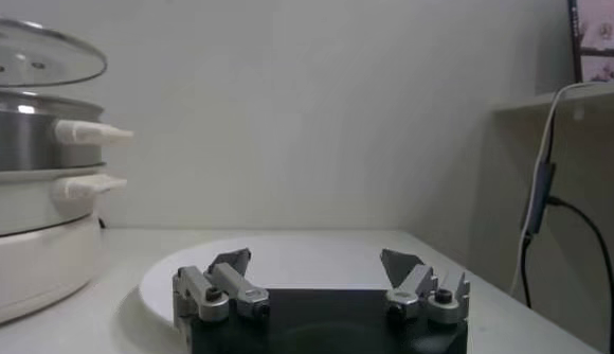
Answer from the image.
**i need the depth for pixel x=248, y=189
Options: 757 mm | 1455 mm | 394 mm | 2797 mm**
757 mm

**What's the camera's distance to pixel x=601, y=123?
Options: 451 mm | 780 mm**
780 mm

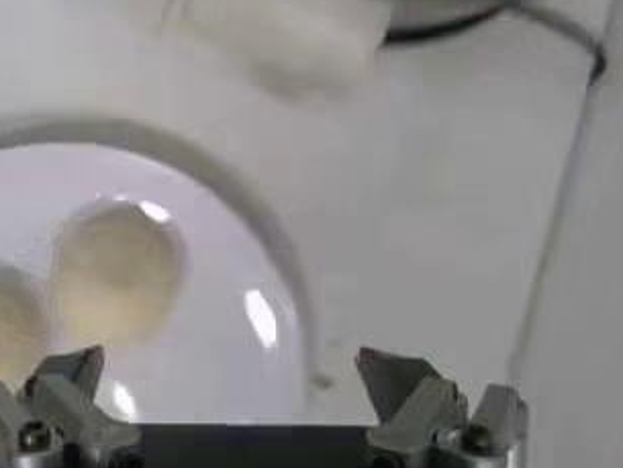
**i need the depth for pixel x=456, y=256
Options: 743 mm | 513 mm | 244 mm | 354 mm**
513 mm

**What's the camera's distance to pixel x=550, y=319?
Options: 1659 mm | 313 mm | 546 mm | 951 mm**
546 mm

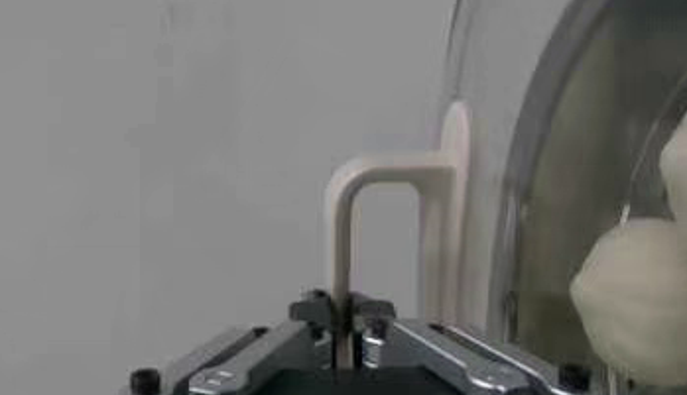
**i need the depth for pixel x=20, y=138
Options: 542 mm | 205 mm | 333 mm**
542 mm

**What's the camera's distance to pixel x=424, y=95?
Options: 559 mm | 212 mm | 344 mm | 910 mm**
559 mm

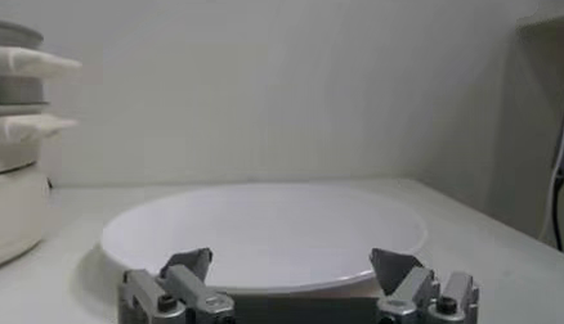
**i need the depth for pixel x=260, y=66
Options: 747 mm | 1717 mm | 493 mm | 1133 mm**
747 mm

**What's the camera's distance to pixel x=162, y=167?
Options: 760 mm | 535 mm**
760 mm

